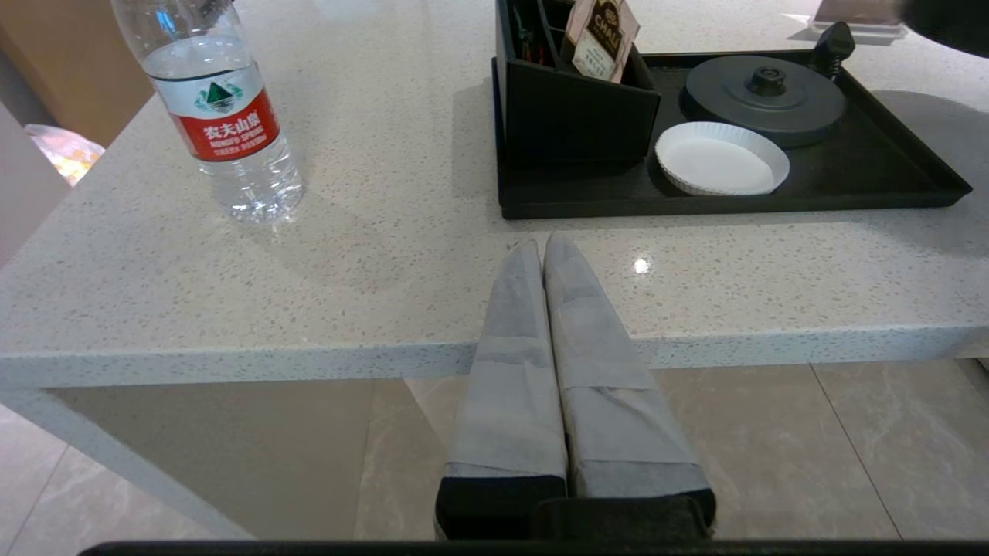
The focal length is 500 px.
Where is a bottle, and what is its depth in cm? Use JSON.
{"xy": [183, 37], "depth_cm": 27.0}
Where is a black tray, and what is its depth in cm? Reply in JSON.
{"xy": [874, 168], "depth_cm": 41.0}
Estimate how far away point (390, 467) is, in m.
1.163
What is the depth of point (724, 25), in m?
0.626
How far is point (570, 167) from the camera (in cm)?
41.3
